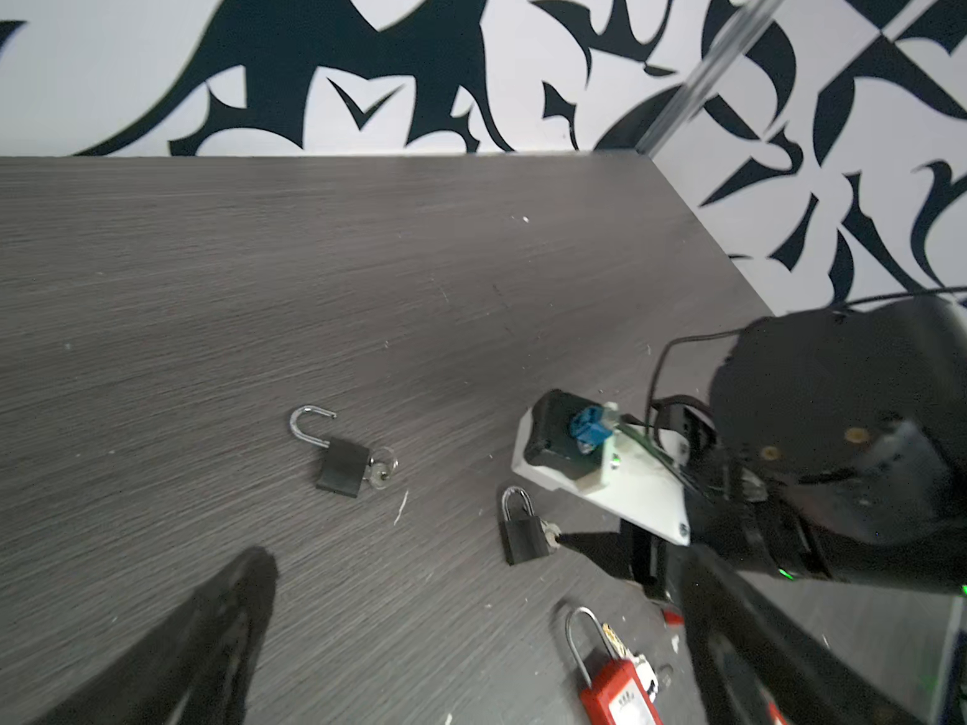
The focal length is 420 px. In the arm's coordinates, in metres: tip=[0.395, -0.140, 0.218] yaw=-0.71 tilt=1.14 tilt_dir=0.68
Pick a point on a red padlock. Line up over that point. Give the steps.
Red padlock: pixel (614, 700)
Going straight down, the gripper lands at: (338, 632)
Offset right in the image: about 0.180 m
Offset up in the image: about -0.033 m
Image right, in the arm's axes = (cos(yaw), sin(yaw)) = (cos(-0.71), sin(-0.71)) = (0.758, -0.652)
Image up, in the arm's axes = (-sin(yaw), cos(yaw)) = (0.652, 0.758)
Move = offset right * image right + offset up * image up = 0.180 * (0.758, -0.652) + (-0.033) * (0.652, 0.758) = (0.115, -0.142) m
Target = tip + move = (0.395, -0.140) + (0.115, -0.142) = (0.510, -0.282) m
Length of the move = sqrt(0.115^2 + (-0.142)^2) = 0.183 m
Already lined up (within 0.02 m)? 0.183 >= 0.02, so no
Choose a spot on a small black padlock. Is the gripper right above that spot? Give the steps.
Small black padlock: pixel (523, 536)
Going straight down, the gripper lands at: (338, 632)
Offset right in the image: about 0.126 m
Offset up in the image: about 0.057 m
Image right, in the arm's axes = (cos(yaw), sin(yaw)) = (cos(-0.71), sin(-0.71)) = (0.758, -0.652)
Image up, in the arm's axes = (-sin(yaw), cos(yaw)) = (0.652, 0.758)
Move = offset right * image right + offset up * image up = 0.126 * (0.758, -0.652) + 0.057 * (0.652, 0.758) = (0.133, -0.039) m
Target = tip + move = (0.395, -0.140) + (0.133, -0.039) = (0.528, -0.179) m
Length of the move = sqrt(0.133^2 + (-0.039)^2) = 0.139 m
Lined up (within 0.02 m)? 0.139 >= 0.02, so no
